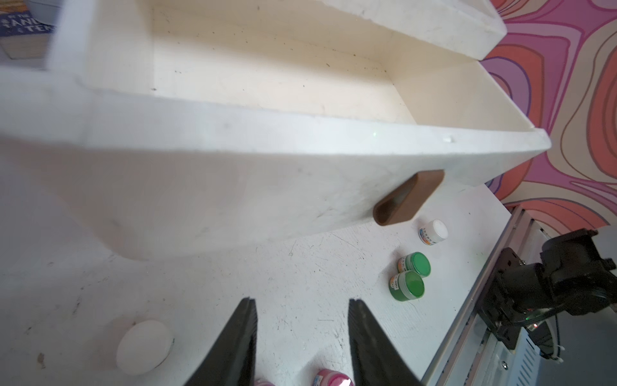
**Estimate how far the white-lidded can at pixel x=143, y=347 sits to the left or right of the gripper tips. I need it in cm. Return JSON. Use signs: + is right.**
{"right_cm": -14.2}

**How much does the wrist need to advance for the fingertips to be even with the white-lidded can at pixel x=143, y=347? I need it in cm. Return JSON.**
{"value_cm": 4.5}

